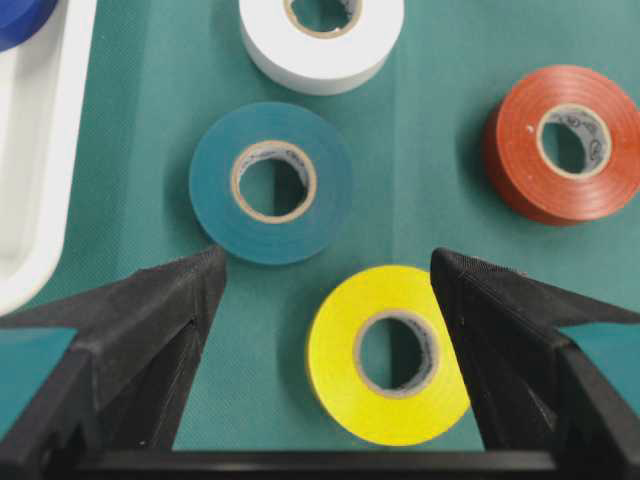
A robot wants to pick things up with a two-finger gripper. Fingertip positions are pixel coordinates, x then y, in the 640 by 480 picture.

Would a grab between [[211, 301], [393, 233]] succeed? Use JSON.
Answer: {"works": false, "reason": "slips"}

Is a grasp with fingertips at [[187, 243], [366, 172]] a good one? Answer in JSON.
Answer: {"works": true}

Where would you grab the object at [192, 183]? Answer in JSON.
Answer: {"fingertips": [[173, 162], [367, 214]]}

